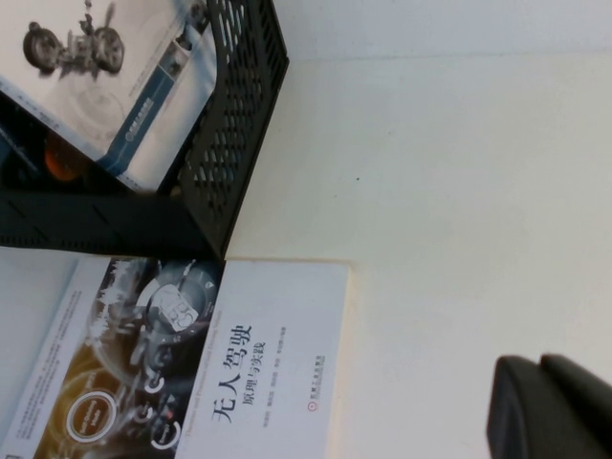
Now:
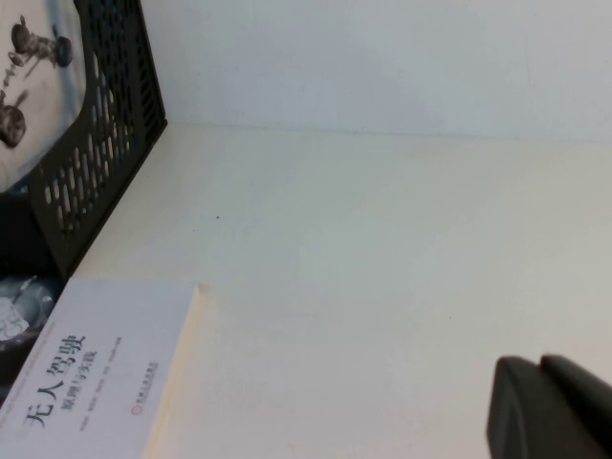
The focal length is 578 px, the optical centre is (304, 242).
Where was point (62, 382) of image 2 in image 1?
[239, 376]
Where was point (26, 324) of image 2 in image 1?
[195, 313]
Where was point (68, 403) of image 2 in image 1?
[248, 397]
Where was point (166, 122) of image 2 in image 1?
[288, 61]
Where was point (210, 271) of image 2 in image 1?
[359, 245]
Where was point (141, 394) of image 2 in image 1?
[313, 389]
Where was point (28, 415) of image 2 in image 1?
[214, 410]
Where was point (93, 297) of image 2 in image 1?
[251, 282]
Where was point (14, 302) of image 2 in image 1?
[180, 289]
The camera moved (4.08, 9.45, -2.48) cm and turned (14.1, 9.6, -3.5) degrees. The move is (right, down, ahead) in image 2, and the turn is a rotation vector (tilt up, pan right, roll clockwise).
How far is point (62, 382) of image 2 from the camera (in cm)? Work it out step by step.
Match in image 1: (239, 376)
Lens distortion: small
With the camera's turn undone = (239, 376) rotated by (-14.1, -9.6, 3.5) degrees = (112, 539)
Disparity in y = 539 − 382 = 157 px
Pixels from centre = 539 − 242 = 297 px
Depth = (focal length × move down − pixels from centre × move ahead) ÷ disparity = (578 × 9.45 − 297 × (-2.48)) ÷ 157 = (5462.1 − (-736.56)) ÷ 157 = 6198.66 ÷ 157 = 39.5 cm
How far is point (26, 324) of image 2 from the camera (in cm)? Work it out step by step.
Match in image 1: (195, 313)
Lens distortion: small
With the camera's turn undone = (195, 313) rotated by (-14.1, -9.6, 3.5) degrees = (70, 462)
Disparity in y = 462 − 324 = 138 px
Pixels from centre = 462 − 242 = 220 px
Depth = (focal length × move down − pixels from centre × move ahead) ÷ disparity = (578 × 9.45 − 220 × (-2.48)) ÷ 138 = (5462.1 − (-545.6)) ÷ 138 = 6007.7 ÷ 138 = 43.5 cm
